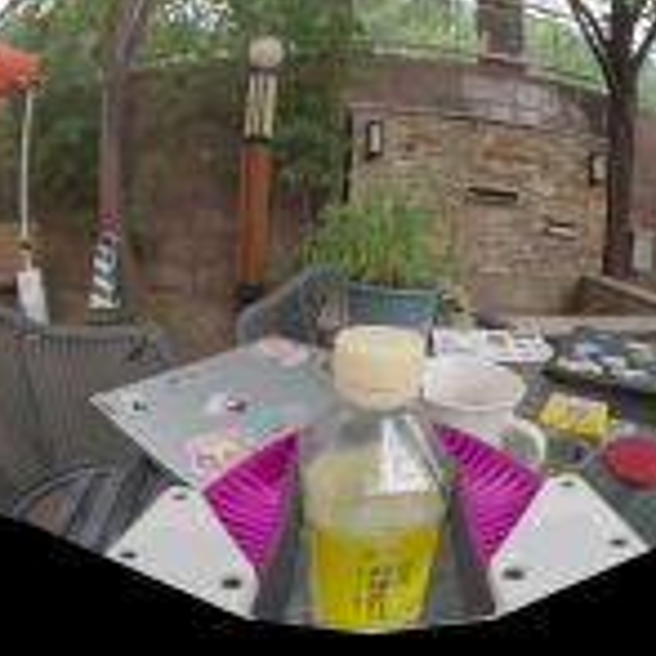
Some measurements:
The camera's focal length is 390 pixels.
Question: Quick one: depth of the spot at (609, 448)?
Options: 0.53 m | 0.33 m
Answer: 0.33 m

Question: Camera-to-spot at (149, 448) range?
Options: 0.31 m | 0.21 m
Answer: 0.31 m

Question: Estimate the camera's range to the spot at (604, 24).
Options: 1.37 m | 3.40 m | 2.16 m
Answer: 2.16 m

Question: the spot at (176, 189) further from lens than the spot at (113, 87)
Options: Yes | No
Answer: Yes

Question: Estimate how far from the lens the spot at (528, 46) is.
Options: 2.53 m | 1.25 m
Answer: 2.53 m

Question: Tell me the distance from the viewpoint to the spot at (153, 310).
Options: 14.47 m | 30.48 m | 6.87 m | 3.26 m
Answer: 3.26 m

